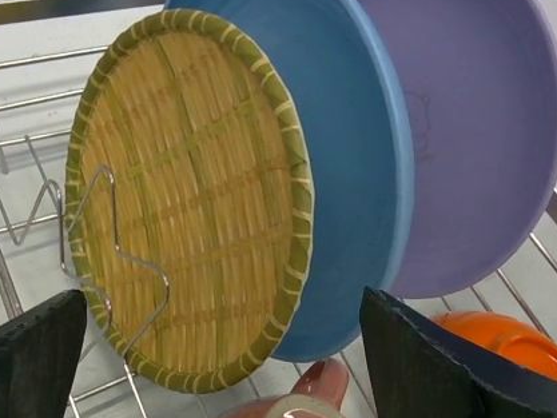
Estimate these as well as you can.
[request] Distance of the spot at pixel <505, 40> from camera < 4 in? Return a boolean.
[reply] false
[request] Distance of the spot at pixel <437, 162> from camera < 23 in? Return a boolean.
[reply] true
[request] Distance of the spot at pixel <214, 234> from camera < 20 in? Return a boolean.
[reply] true
